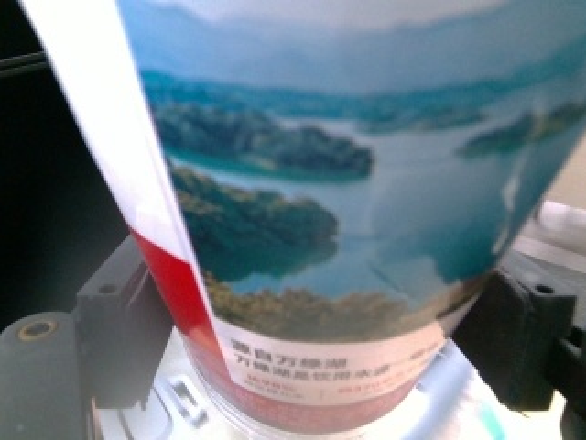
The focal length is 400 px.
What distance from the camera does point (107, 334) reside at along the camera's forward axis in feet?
0.224

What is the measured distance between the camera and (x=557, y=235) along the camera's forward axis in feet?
6.248

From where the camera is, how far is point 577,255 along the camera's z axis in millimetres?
1756

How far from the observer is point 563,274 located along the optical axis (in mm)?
1668
